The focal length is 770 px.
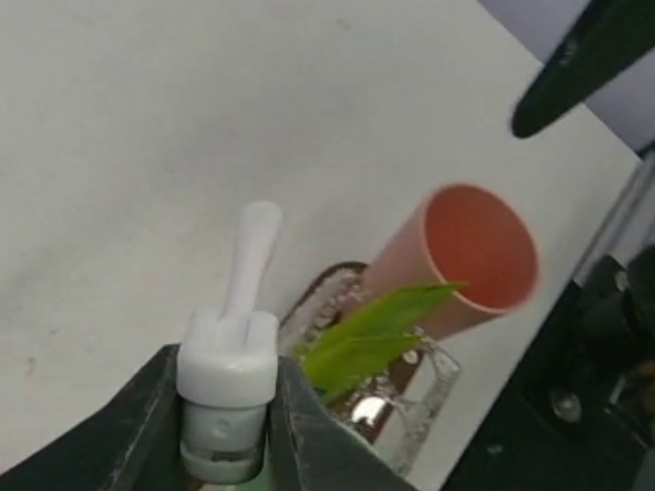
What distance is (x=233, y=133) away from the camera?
24.63 inches

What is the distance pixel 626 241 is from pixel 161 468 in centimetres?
76.9

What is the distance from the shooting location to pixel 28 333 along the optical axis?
1.553ft

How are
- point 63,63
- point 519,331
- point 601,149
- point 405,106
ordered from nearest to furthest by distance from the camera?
point 63,63
point 519,331
point 405,106
point 601,149

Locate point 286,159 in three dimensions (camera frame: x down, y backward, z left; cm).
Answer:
(-7.1, -63.9, 3.5)

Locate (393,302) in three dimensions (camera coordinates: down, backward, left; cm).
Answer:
(3.1, -41.8, -3.5)

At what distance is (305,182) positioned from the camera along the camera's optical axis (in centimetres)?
63.6

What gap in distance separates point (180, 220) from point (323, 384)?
0.211 metres

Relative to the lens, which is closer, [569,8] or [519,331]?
[519,331]

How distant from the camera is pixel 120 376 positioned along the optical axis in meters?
0.490

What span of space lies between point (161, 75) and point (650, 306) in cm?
42.5

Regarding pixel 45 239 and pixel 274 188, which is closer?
pixel 45 239

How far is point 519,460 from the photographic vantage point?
611mm

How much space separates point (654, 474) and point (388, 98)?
15.85 inches

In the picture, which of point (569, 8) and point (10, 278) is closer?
point (10, 278)

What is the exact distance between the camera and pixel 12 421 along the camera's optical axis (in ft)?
1.460

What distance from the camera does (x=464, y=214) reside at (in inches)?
20.05

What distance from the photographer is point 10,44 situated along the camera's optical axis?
56.5cm

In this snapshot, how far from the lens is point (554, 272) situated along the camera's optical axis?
72.8 cm

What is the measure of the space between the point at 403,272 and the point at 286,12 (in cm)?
34.9

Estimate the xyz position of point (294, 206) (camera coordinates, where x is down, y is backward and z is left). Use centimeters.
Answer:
(-3.1, -62.0, 2.8)

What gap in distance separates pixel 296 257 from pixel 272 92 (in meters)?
0.157

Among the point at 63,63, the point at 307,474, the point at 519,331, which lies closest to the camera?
the point at 307,474
